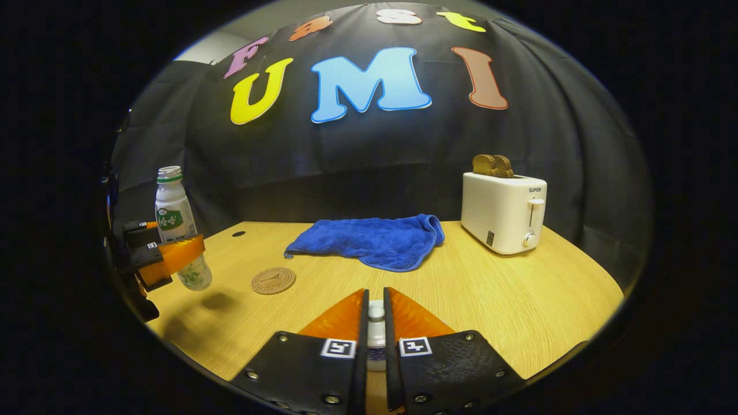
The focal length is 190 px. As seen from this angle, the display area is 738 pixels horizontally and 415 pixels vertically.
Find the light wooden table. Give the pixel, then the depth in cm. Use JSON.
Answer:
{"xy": [490, 300], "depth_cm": 18.3}

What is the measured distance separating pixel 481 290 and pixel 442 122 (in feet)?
1.622

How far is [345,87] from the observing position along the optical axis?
1.496ft

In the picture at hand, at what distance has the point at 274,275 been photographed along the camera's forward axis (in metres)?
0.291

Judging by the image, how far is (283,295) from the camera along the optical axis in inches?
9.39

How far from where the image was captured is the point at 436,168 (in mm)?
504

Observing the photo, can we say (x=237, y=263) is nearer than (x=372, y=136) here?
Yes

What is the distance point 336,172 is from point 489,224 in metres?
0.454

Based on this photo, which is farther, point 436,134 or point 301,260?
point 436,134

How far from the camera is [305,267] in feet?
1.089

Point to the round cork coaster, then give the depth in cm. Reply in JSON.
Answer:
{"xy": [273, 280], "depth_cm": 27.4}

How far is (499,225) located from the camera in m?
0.283

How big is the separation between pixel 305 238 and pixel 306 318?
0.868 feet

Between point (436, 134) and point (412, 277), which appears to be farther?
point (436, 134)

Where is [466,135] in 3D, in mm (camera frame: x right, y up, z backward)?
(288, 266, -454)

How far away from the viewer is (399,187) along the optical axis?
1.771 ft

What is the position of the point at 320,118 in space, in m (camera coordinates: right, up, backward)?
(-0.160, 0.345, -0.504)

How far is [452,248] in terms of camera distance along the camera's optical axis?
364 mm

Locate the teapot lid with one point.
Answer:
(376, 314)

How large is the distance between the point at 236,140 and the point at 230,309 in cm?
70.4
